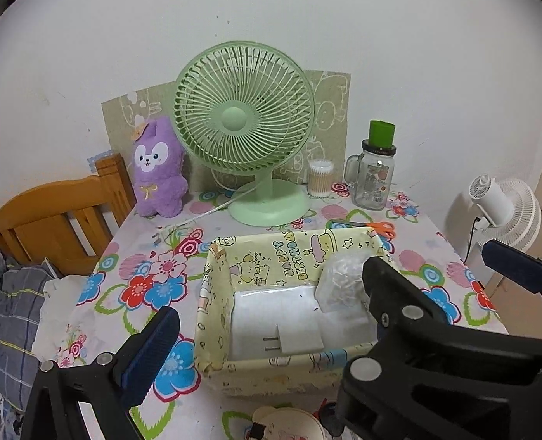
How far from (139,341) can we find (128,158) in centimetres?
58.5

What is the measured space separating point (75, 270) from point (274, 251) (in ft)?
2.72

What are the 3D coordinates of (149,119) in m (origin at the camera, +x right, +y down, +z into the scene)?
(-0.286, -0.244, 0.478)

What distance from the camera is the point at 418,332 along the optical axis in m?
0.05

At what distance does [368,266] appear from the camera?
0.10 m

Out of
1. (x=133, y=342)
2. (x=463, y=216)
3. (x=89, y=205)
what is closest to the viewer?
(x=133, y=342)

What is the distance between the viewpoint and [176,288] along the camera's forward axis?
0.33 m

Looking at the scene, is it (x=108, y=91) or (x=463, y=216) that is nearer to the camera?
(x=108, y=91)

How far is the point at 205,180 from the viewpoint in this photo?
578 mm

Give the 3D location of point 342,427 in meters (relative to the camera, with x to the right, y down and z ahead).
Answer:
(0.071, 0.203, 0.162)

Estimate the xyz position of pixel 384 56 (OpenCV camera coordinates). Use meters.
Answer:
(0.261, -0.396, 0.421)

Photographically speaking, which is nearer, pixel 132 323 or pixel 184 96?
pixel 132 323

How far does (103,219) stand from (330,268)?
672 mm

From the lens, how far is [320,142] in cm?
54.6

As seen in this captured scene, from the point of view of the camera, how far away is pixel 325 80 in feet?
1.51

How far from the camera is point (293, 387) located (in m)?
0.18

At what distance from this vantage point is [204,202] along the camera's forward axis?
54.0 centimetres

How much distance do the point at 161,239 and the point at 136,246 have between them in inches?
2.26

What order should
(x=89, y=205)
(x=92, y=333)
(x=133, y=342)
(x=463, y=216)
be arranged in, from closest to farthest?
(x=133, y=342) < (x=92, y=333) < (x=89, y=205) < (x=463, y=216)

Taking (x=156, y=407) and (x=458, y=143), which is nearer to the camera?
(x=156, y=407)

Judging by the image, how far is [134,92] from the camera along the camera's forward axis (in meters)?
0.43

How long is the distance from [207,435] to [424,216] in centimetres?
55.9

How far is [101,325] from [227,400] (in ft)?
0.74
